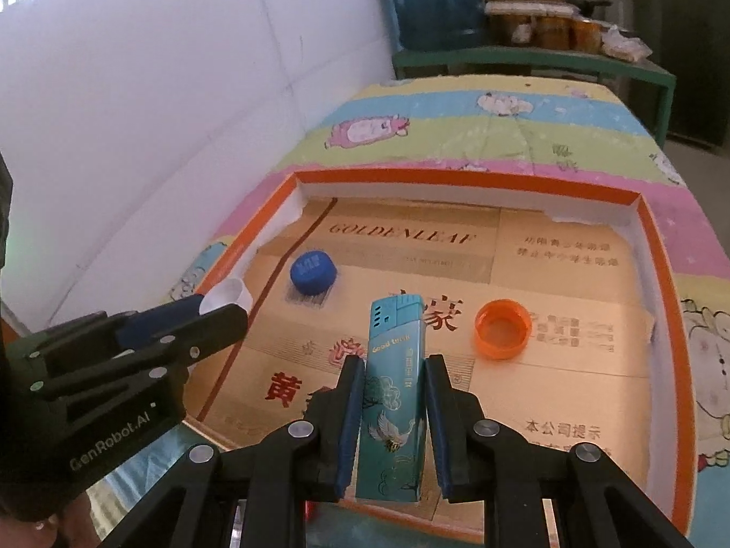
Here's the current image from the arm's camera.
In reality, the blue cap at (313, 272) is 1.2in wide.
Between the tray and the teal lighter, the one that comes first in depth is the teal lighter.
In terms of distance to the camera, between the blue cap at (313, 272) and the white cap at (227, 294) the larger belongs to the blue cap.
